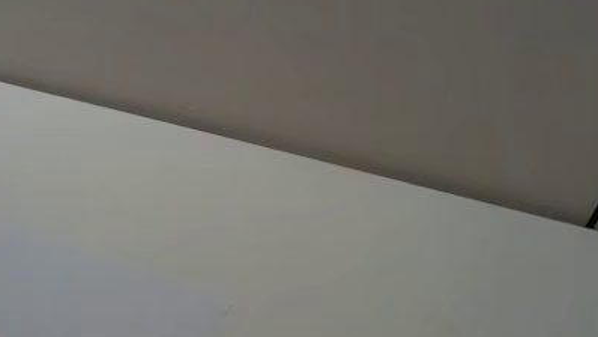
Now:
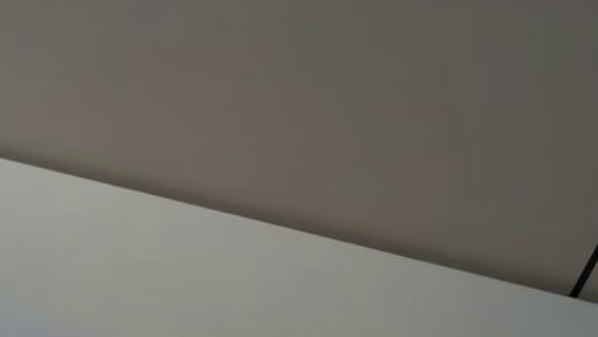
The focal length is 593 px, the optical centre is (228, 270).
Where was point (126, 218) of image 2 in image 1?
[135, 140]
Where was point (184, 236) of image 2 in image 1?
[192, 159]
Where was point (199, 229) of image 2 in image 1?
[207, 152]
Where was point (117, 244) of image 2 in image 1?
[126, 164]
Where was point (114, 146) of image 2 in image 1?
[123, 71]
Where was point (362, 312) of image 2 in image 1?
[371, 234]
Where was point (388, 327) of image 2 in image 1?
[396, 248]
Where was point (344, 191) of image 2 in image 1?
[355, 118]
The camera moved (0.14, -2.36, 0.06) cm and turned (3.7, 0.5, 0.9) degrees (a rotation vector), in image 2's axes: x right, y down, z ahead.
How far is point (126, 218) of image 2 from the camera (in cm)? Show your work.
Same point in image 1: (135, 140)
Lens distortion: small
Without the rotation = (135, 140) rotated by (-3.7, -0.5, -0.9) degrees = (129, 181)
Shift in y = 181 − 218 = -37 px
Pixels from centre = 181 − 270 = -89 px
Depth = (focal length × move down − pixels from centre × move ahead) ÷ shift = (593 × (-2.36) − (-89) × 0.06) ÷ (-37) = (-1399.48 − (-5.34)) ÷ (-37) = -1394.14 ÷ (-37) = 37.7 cm
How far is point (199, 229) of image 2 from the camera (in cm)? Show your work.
Same point in image 1: (207, 152)
Lens distortion: small
Without the rotation = (207, 152) rotated by (-3.7, -0.5, -0.9) degrees = (201, 192)
Shift in y = 192 − 229 = -37 px
Pixels from centre = 192 − 270 = -78 px
Depth = (focal length × move down − pixels from centre × move ahead) ÷ shift = (593 × (-2.36) − (-78) × 0.06) ÷ (-37) = (-1399.48 − (-4.68)) ÷ (-37) = -1394.8 ÷ (-37) = 37.7 cm
